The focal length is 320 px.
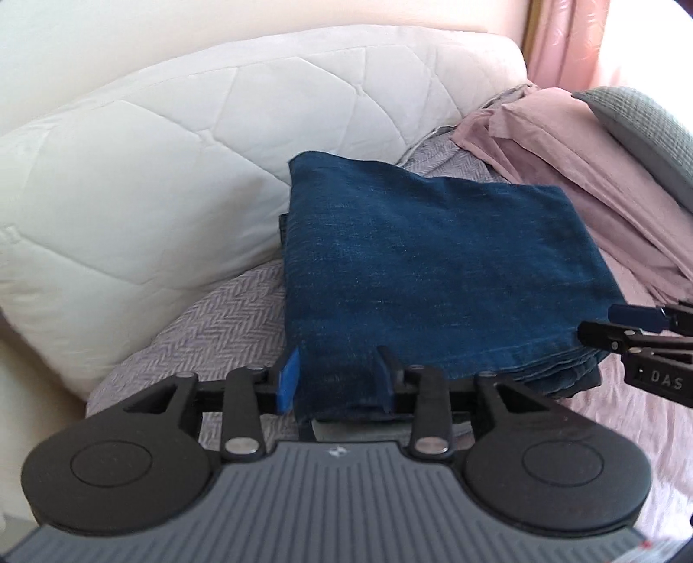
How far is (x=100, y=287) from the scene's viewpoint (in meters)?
0.251

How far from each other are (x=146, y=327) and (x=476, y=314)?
31.8 cm

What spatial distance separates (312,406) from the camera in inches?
6.18

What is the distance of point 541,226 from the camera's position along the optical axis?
0.253 meters

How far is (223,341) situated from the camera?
30.0 cm

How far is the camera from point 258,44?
12.50 inches

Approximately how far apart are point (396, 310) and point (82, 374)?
0.362 m

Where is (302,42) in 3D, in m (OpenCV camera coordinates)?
(-0.048, -0.312, 0.347)

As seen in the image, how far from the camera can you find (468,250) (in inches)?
9.28

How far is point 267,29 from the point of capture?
1.279 feet

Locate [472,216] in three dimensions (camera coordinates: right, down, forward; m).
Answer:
(0.117, -0.052, 0.262)

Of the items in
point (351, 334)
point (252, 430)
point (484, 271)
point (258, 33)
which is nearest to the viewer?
point (252, 430)

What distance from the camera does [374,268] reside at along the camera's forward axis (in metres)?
0.214

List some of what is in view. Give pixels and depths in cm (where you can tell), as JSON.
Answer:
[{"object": "pink curtain", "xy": [571, 39]}, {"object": "grey knitted cushion", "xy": [640, 129]}, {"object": "white quilted headboard", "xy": [151, 173], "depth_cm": 25.3}, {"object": "grey herringbone bedspread", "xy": [208, 320], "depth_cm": 31.1}]

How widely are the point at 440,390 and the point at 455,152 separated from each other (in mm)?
534

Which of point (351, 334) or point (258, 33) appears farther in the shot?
point (258, 33)

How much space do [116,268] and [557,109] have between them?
2.283ft

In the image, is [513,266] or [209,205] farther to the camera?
[209,205]
